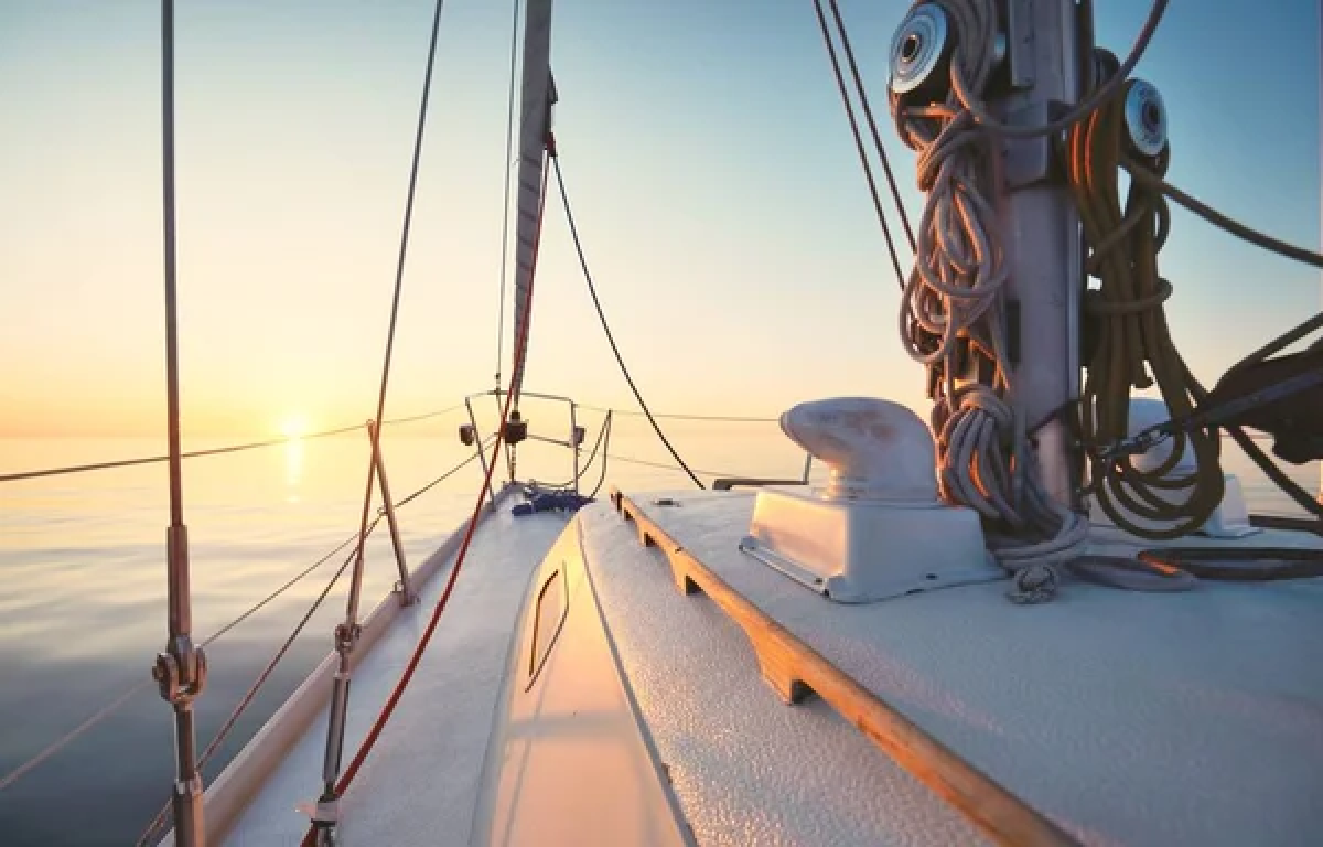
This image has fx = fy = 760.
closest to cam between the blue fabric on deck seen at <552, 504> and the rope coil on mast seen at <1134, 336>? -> The rope coil on mast.
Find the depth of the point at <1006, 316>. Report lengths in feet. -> 4 feet.
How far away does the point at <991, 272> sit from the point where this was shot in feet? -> 4 feet.
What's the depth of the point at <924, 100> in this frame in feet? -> 4 feet.
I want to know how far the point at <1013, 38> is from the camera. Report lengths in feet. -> 4 feet.
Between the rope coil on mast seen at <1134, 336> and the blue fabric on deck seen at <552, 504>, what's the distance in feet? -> 11 feet.
